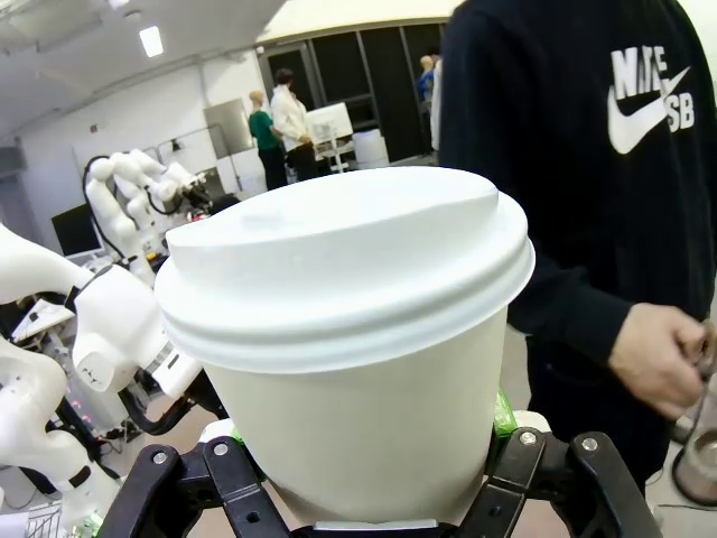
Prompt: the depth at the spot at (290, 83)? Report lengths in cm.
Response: 398.4 cm

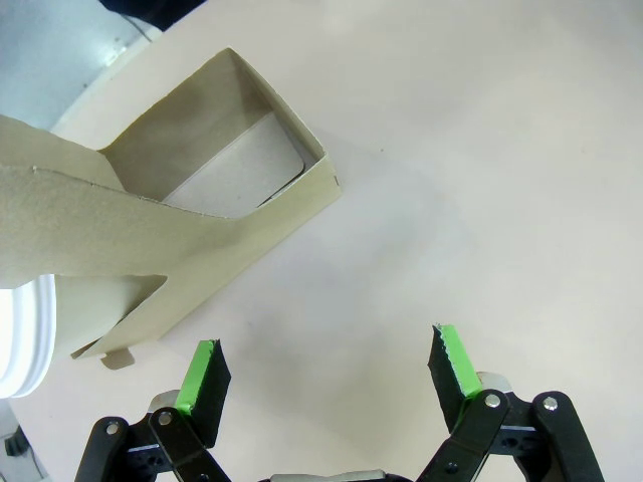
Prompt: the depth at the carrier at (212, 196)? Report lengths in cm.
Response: 25.8 cm

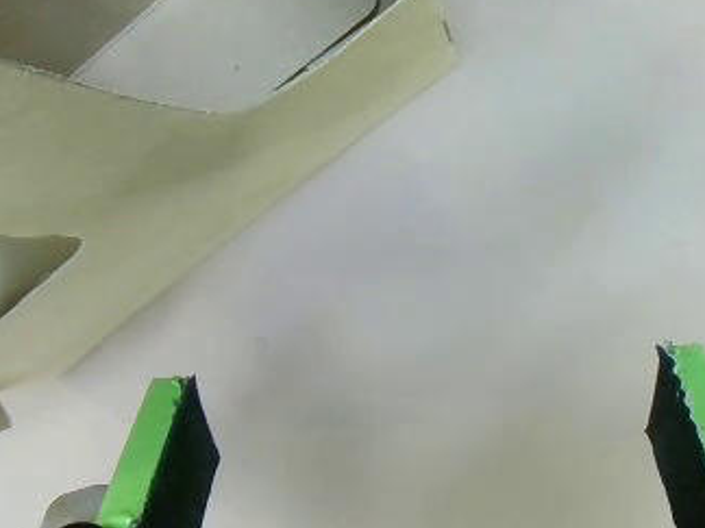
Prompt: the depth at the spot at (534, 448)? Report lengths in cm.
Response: 23.6 cm

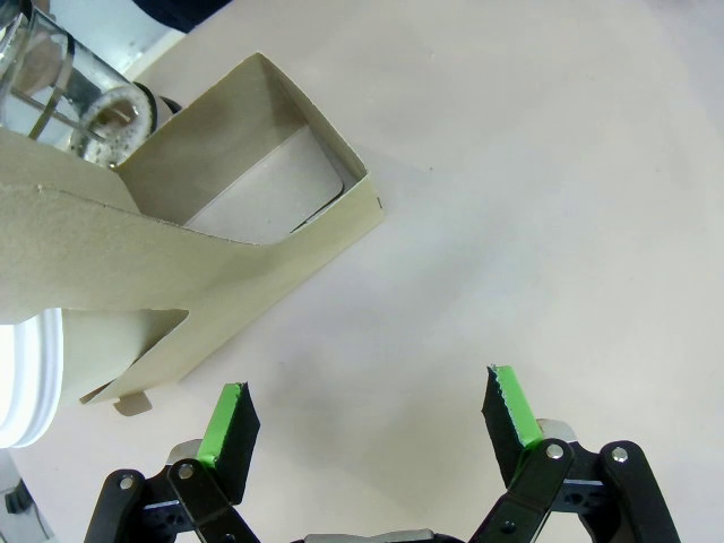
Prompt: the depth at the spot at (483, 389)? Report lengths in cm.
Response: 22.8 cm

